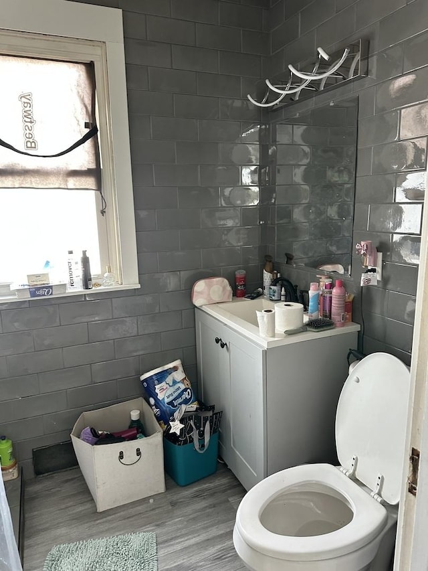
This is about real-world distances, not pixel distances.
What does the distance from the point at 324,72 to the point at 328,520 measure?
197cm

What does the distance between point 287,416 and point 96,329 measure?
1.14 m

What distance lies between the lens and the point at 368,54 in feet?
5.92

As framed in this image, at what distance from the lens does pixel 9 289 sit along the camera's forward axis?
220cm

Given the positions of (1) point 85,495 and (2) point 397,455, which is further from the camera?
(1) point 85,495

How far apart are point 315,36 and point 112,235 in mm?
1474

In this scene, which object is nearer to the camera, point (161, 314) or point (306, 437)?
point (306, 437)

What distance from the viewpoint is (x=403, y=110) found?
1.67 meters

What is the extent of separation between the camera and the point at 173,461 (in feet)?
7.39

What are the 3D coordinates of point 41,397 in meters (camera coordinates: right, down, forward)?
(-0.94, 0.61, 2.30)

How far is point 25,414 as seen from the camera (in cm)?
229

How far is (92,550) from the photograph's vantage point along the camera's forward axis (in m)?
1.86

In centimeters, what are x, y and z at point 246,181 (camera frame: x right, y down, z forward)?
(20, -63, 256)

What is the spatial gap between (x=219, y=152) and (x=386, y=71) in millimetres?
1006

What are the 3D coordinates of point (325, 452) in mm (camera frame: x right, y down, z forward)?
(547, 819, 2072)

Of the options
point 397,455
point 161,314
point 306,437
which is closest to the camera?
point 397,455

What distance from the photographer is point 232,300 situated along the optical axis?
2521 mm

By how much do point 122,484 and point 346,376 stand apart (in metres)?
1.24

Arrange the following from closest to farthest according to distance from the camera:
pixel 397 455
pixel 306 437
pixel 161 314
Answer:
pixel 397 455 → pixel 306 437 → pixel 161 314

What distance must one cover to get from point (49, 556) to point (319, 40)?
2.71m

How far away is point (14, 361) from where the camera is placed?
2223 mm

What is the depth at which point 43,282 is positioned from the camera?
7.21 feet
